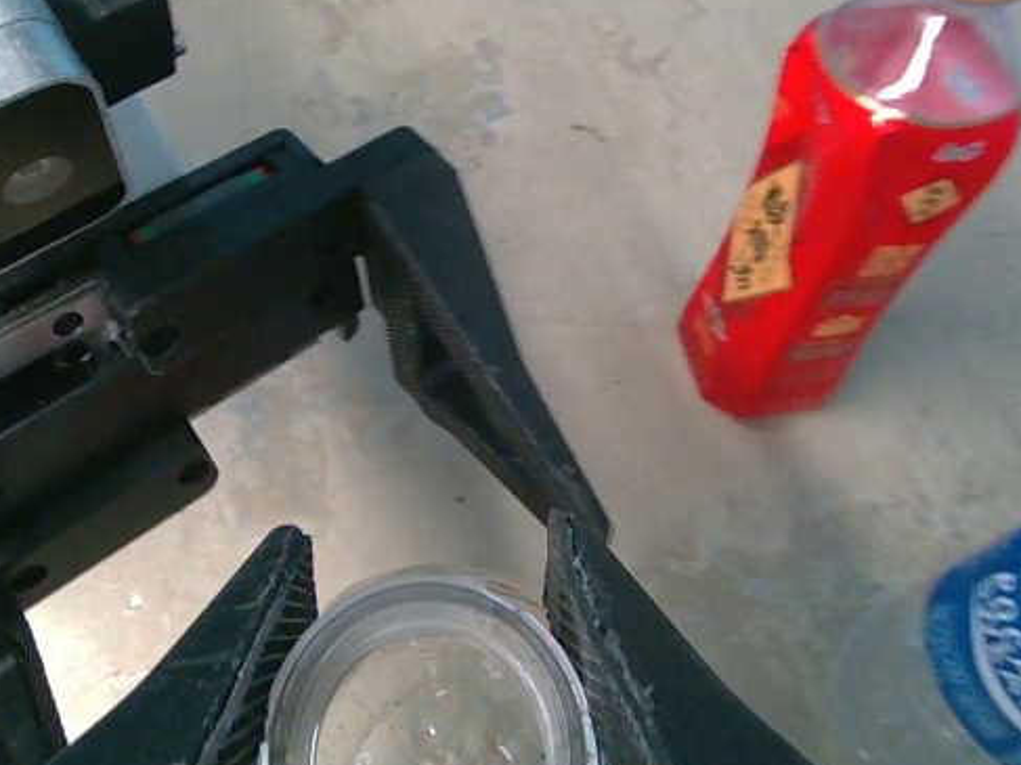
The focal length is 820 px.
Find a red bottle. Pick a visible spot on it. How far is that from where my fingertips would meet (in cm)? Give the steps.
Where the fingertips would meet: at (432, 568), depth: about 9.6 cm
Red bottle: at (902, 105), depth: about 22.3 cm
Ahead = object depth - fingertip depth = 22.3 - 9.6 = 12.7 cm
Right of the fingertips: about 13.1 cm
Down from the fingertips: about -8.3 cm
Distance = sqrt(ahead^2 + right^2 + down^2) = sqrt(12.7^2 + 13.1^2 + (-8.3)^2) = 20.0 cm
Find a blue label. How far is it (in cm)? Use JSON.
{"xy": [998, 682], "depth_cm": 20.6}
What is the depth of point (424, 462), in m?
0.352
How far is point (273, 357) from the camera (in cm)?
18.5
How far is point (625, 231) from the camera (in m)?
0.423
